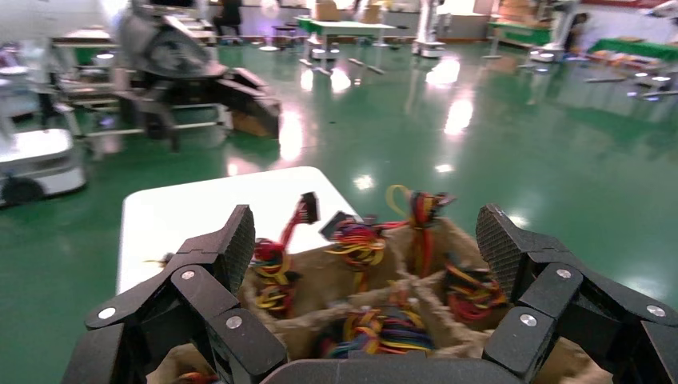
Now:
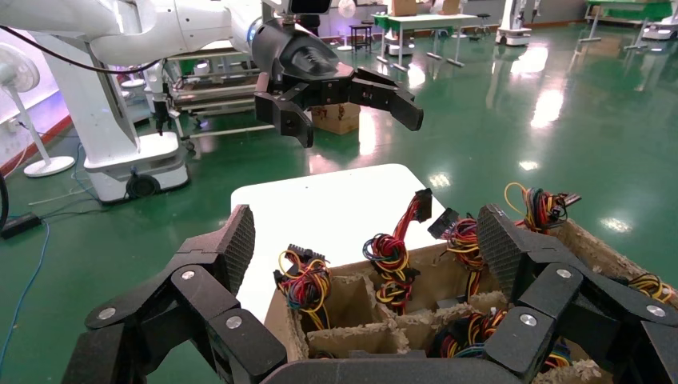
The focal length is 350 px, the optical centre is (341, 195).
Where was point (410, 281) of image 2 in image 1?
[292, 284]
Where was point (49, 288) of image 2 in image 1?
out of view
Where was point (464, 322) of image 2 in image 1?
[341, 322]
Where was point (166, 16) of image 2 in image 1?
out of view
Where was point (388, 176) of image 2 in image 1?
[295, 178]
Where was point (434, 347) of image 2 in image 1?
[314, 349]
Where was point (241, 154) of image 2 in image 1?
[151, 155]
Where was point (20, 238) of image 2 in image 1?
out of view
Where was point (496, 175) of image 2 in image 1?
[410, 178]
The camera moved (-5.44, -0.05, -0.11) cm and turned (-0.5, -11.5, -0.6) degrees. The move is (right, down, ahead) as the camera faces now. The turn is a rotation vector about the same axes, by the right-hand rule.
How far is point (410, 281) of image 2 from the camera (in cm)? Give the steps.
Same point in image 1: (292, 284)
Lens distortion: small
Corrected for the turn = (292, 284) rotated by (0.5, 11.5, 0.6) degrees = (362, 280)
Disparity in x = 362 - 410 = -48 px
Pixels from centre = 362 - 341 = 21 px
Depth = (focal length * move right - pixels from centre * move ahead) / disparity = (350 * (-5.44) - 21 * (-0.11)) / (-48) = (-1904 - (-2.31)) / (-48) = -1901.69 / (-48) = 39.6 cm
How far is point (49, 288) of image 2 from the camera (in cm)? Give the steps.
Same point in image 1: out of view, so can't triangulate
Depth by eye ~ 138.8 cm
